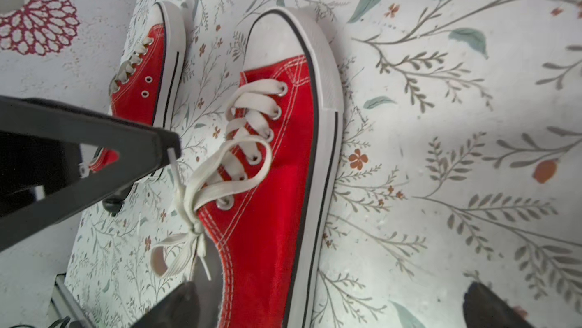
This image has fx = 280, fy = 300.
If the shoe at (252, 203) stays put and the red sneaker at (142, 89) is nudged so they separate, which way is the red sneaker at (142, 89) nudged, right or left, as the camera sees it?
Answer: Left
With one ping from a sonar on the camera, would it pick up the echo off the red sneaker at (142, 89) before the one off the shoe at (252, 203)?
Answer: No
A caption banner slides in from one edge of the photo. From which edge, bottom or top, must it come to cover the shoe at (252, 203) before the red sneaker at (142, 89)?
Answer: Bottom
With fake shallow focus locked on the nearest part of the scene, which of the red sneaker at (142, 89) or the white shoelace at (252, 99) would look crisper?
Answer: The white shoelace
If you cropped rows off the bottom of the photo one at a time, which of the white shoelace at (252, 99) or the shoe at (252, 203) would disappear first?
Answer: The shoe
An arrow drawn on the photo from the shoe at (252, 203) to the red sneaker at (142, 89) points which way horizontally, right or left?
Answer: Left
